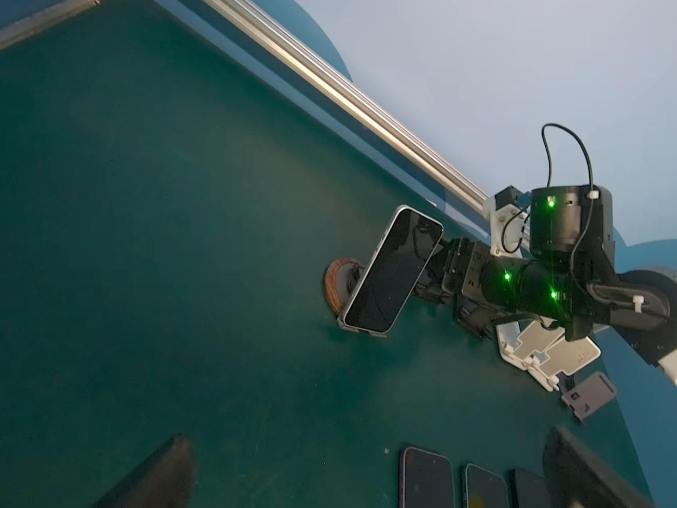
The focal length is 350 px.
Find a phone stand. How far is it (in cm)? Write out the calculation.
Pixel: (336, 285)
Opposite edges: (328, 304), (350, 258)
Apparent size = sqrt((350 - 328)^2 + (304 - 258)^2) = 51 px
True size: about 6.4 cm
Distance = focal length * true size / apparent size = 350 * 6.4 / 51 = 43.9 cm
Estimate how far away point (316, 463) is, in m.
0.31
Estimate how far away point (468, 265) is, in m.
0.39
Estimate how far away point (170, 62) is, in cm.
44.4
